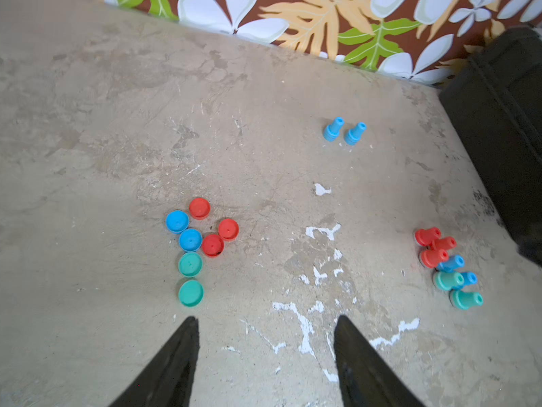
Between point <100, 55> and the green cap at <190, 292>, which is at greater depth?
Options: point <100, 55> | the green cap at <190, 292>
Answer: point <100, 55>
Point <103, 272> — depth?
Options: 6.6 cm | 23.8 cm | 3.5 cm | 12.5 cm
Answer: 23.8 cm
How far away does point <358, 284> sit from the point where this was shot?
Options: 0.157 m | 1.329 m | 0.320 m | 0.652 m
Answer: 0.320 m
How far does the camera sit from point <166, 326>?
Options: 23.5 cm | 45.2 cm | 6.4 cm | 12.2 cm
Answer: 23.5 cm
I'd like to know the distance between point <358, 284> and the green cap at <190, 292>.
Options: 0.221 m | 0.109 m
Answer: 0.221 m
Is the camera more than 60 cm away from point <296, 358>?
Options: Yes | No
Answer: No
